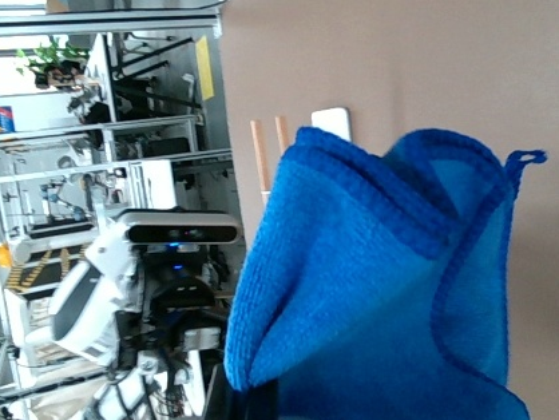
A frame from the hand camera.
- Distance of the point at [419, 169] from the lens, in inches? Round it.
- Its depth is about 6 inches.
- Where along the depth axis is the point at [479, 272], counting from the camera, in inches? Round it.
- Roughly 6 inches.
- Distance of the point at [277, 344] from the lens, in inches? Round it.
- The camera is 5 inches from the point at [277, 344].
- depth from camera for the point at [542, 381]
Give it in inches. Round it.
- Close to 22 inches.
